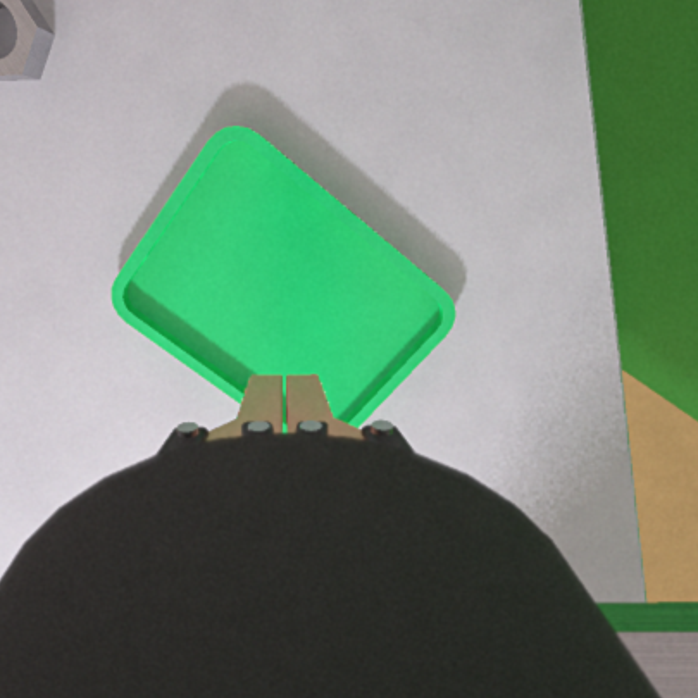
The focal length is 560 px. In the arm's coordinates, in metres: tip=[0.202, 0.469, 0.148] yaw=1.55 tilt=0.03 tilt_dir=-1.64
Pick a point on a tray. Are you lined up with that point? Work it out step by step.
Tray: pixel (278, 283)
Where the gripper would land: (291, 292)
Error right in the image: about -0.006 m
Error up in the image: about 0.005 m
Image right, in the arm's axes = (cos(yaw), sin(yaw)) = (cos(1.55), sin(1.55)) = (0.021, 1.000)
Image up, in the arm's axes = (-sin(yaw), cos(yaw)) = (-1.000, 0.021)
Move = error right * image right + error up * image up = -0.006 * (0.021, 1.000) + 0.005 * (-1.000, 0.021) = (-0.005, -0.006) m
Goal = tip + move = (0.202, 0.469) + (-0.005, -0.006) = (0.197, 0.463) m
Distance to move = sqrt((-0.005)^2 + (-0.006)^2) = 0.008 m
Lined up (within 0.02 m)? 0.008 < 0.02, so yes
